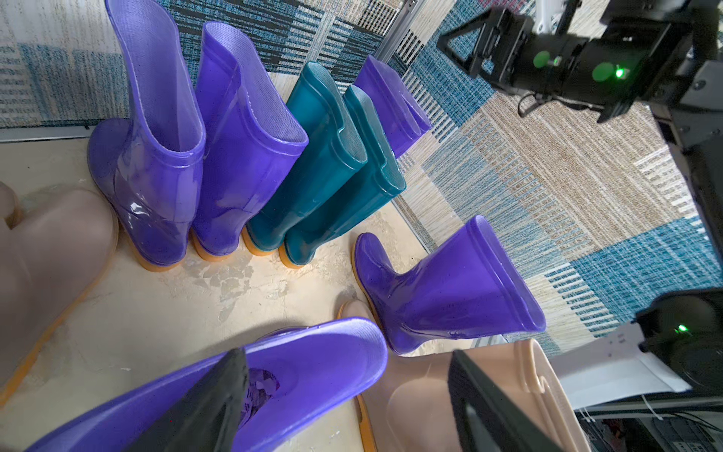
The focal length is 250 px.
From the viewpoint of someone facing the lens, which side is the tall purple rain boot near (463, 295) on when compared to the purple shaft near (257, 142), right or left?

left

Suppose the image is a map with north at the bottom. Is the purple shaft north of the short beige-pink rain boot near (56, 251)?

no

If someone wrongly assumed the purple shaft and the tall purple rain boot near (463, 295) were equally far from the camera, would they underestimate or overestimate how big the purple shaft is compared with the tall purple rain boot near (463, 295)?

overestimate

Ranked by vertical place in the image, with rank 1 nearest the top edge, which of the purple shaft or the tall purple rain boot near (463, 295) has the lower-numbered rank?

the purple shaft

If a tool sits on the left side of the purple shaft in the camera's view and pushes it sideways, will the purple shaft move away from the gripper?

no

